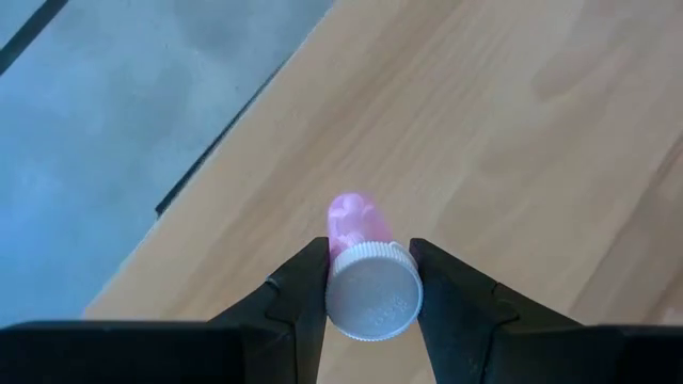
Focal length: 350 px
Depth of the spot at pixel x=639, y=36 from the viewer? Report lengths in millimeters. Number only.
188
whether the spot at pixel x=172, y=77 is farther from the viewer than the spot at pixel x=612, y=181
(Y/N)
Y
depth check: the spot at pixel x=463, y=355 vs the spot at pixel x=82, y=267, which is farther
spot at pixel x=82, y=267
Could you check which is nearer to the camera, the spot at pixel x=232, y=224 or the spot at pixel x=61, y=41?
spot at pixel x=232, y=224
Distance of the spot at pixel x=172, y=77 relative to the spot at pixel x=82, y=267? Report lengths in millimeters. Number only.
720
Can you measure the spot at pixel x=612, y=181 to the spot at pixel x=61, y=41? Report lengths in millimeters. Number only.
1699
